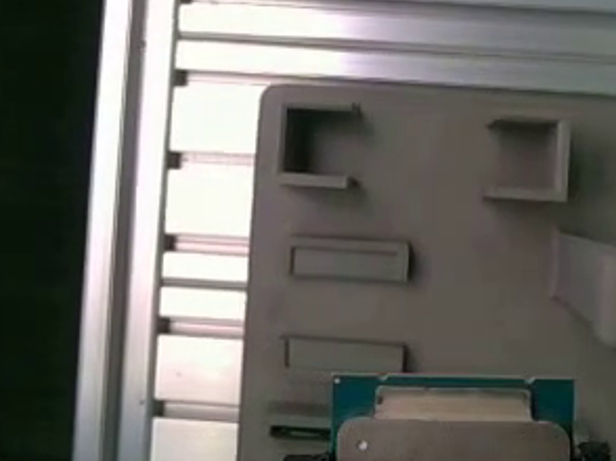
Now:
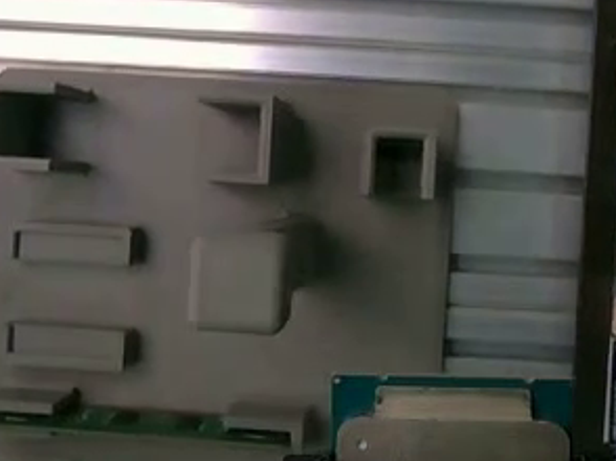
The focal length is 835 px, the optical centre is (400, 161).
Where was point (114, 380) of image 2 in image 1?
hidden
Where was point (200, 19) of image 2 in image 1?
[463, 36]
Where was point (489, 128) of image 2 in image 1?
out of view
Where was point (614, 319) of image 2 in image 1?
out of view
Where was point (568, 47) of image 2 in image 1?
out of view
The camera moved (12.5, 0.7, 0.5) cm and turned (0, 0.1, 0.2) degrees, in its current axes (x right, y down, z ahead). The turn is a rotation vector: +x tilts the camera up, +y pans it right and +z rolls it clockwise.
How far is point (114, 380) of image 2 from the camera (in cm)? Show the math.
Match in image 1: hidden, so can't triangulate
Depth ≈ 38.6 cm
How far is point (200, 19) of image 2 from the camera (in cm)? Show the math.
Match in image 1: (463, 36)
Lens distortion: small
Corrected for the turn = (463, 36) rotated by (0, -0.1, -0.2) degrees = (461, 36)
Parallax in x = 461 − 200 = 261 px
Pixels from centre = 461 − 400 = 61 px
Depth = (focal length × move right − pixels from centre × move ahead) / parallax = (835 × 12.5 − 61 × 0.5) / 261 = (10437.5 − 30.5) / 261 = 10407 / 261 = 39.9 cm
